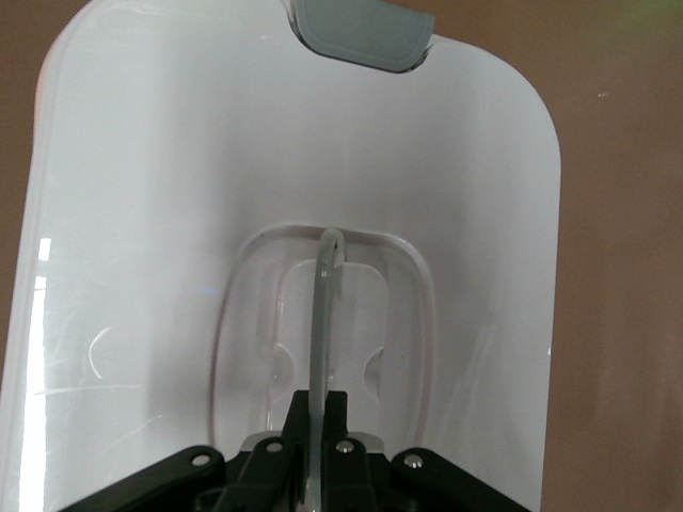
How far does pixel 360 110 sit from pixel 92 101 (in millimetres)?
114

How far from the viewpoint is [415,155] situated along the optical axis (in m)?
0.200

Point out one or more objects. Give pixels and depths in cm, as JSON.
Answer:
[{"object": "thin upright handle", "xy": [328, 309], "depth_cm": 18.0}]

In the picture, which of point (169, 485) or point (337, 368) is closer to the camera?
point (169, 485)

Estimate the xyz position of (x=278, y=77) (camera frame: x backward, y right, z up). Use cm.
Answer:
(-18.7, -3.0, 8.3)

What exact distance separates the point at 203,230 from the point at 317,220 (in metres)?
0.052

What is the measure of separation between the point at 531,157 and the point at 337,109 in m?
0.096

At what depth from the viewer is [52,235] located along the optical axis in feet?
0.517

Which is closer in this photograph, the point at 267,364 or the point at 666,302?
the point at 267,364

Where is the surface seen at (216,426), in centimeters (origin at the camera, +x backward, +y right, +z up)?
(-18.0, -5.6, -7.2)

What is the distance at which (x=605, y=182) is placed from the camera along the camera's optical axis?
42.4 centimetres

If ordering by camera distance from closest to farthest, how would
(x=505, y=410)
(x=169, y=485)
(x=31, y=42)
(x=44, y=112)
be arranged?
1. (x=169, y=485)
2. (x=44, y=112)
3. (x=505, y=410)
4. (x=31, y=42)

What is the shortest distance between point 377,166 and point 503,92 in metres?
0.070

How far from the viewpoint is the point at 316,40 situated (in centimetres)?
18.9

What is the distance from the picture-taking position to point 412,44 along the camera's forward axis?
0.198 meters

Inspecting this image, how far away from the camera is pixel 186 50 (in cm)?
17.5

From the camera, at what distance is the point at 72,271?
0.161 metres

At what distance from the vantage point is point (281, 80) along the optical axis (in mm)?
188
